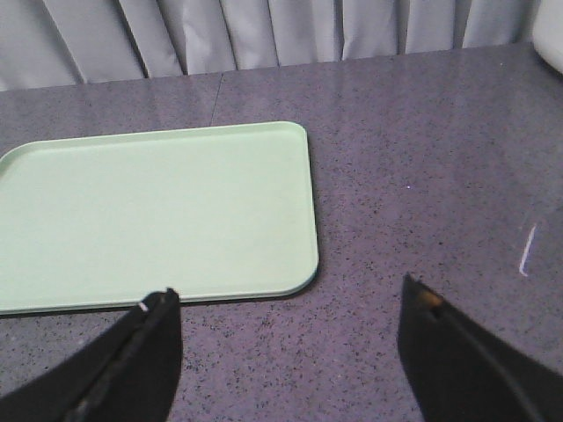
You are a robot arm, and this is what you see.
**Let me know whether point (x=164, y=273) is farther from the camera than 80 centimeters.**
nope

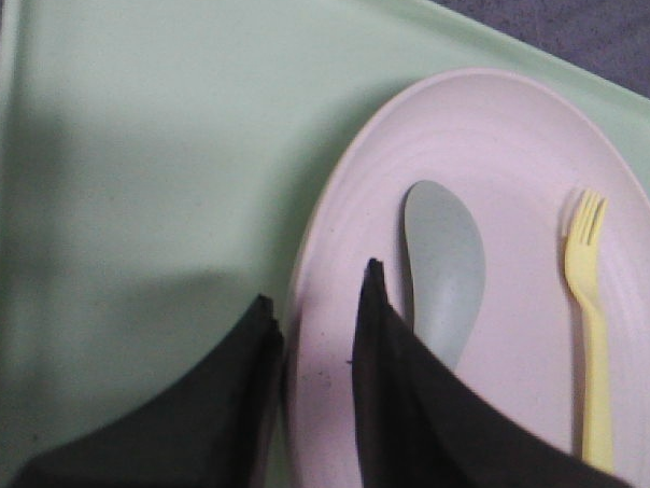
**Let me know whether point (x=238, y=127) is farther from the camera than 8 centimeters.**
yep

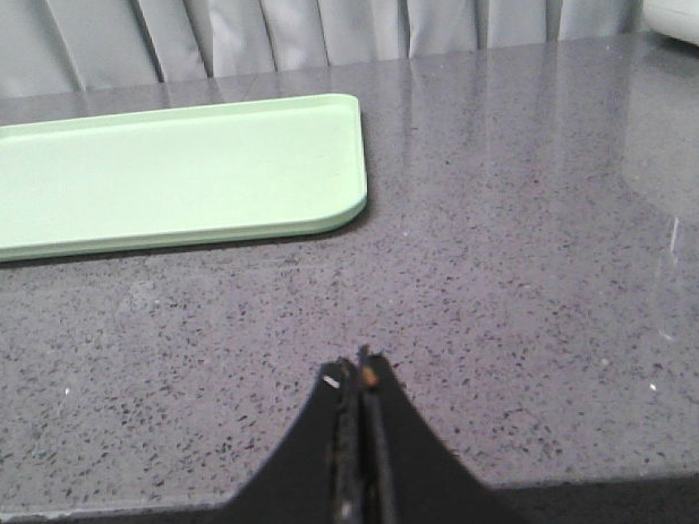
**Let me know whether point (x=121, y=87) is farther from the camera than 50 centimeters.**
yep

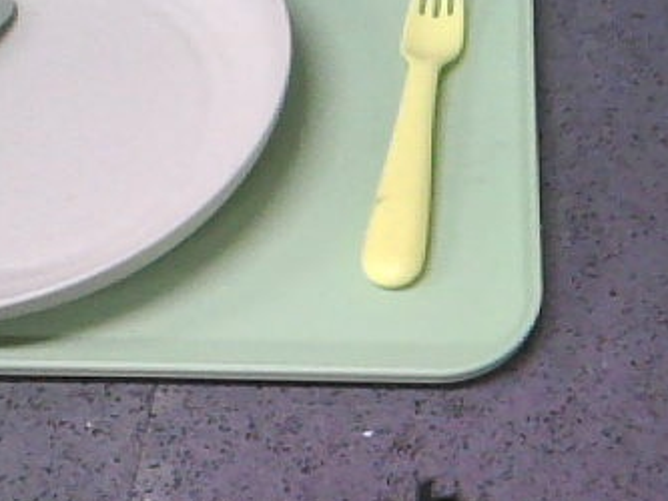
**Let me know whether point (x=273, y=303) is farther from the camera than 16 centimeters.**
yep

